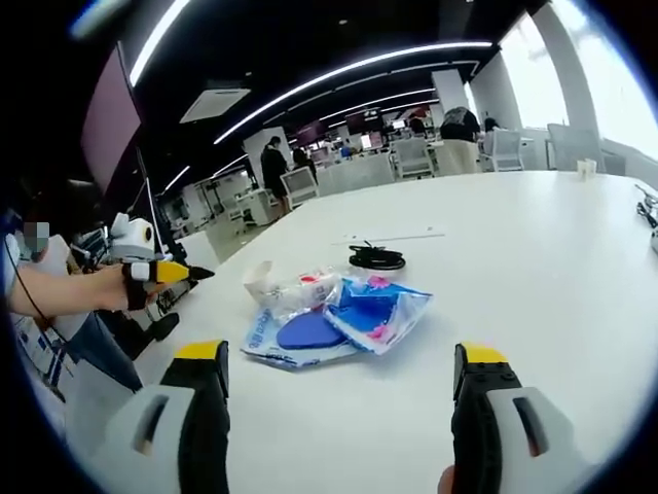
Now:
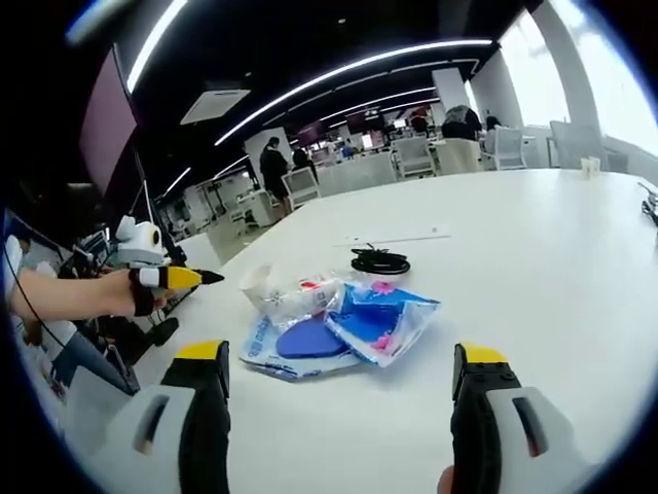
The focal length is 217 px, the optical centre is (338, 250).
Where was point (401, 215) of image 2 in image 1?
[398, 214]
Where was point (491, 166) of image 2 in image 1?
[489, 167]
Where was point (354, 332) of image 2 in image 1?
[351, 324]
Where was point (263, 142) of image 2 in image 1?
[263, 141]
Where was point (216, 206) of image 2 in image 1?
[214, 205]
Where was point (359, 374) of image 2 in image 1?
[357, 362]
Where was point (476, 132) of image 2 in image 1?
[474, 133]
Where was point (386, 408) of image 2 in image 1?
[382, 395]
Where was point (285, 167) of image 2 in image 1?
[284, 166]
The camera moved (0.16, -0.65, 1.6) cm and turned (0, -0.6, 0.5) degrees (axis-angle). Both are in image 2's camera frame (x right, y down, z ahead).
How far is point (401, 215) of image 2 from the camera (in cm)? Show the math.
In image 1: (398, 214)
Lens distortion: small
With the camera's turn undone = (398, 214) rotated by (0, 0.6, -0.5) degrees = (400, 213)
Shift in y = 213 - 215 = -2 px, too small to triangulate
Depth: about 61.1 cm
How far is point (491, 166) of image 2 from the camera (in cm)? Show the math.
In image 1: (489, 167)
Lens distortion: too large to triangulate
Depth: about 209.6 cm
